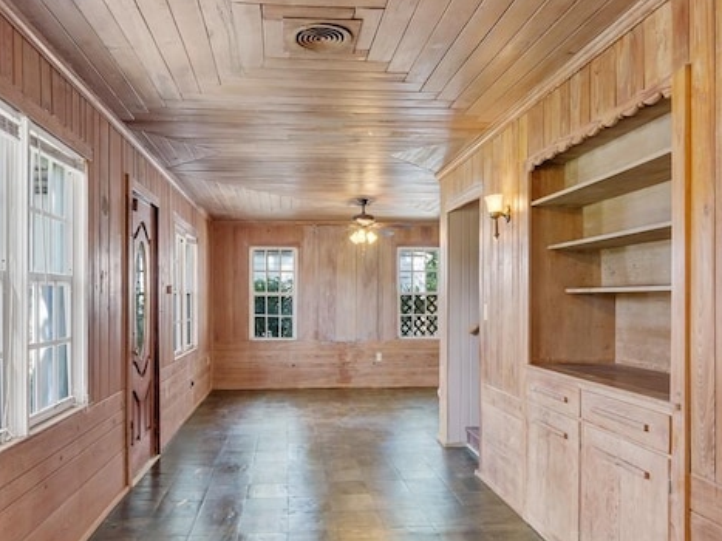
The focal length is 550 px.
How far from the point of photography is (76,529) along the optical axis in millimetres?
2848

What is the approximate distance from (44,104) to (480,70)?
86.9 inches

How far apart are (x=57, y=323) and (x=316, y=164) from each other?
8.97ft

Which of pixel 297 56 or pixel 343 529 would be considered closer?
pixel 297 56

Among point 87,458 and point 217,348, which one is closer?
point 87,458

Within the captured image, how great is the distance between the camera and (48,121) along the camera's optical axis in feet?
8.40

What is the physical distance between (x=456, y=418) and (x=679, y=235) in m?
3.46

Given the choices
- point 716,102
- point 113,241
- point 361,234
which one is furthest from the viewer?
point 361,234

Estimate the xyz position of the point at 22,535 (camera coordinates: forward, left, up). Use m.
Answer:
(2.26, 1.48, -1.16)

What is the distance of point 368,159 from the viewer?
480 centimetres

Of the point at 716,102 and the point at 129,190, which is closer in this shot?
the point at 716,102

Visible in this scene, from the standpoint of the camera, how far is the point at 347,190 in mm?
6184

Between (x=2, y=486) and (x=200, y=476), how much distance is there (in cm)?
220

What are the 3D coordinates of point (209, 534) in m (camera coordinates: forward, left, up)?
(3.14, 0.90, -1.55)

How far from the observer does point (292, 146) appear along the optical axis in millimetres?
4319

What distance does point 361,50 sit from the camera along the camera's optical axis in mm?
2713

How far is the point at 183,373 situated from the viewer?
6014mm

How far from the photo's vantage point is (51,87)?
8.62 feet

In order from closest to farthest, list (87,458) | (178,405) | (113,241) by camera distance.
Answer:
(87,458) → (113,241) → (178,405)

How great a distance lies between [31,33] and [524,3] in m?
2.12

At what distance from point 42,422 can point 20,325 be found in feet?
1.72

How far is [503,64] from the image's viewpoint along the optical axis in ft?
9.59

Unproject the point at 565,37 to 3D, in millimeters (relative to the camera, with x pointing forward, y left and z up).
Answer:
(2648, -936, 1076)
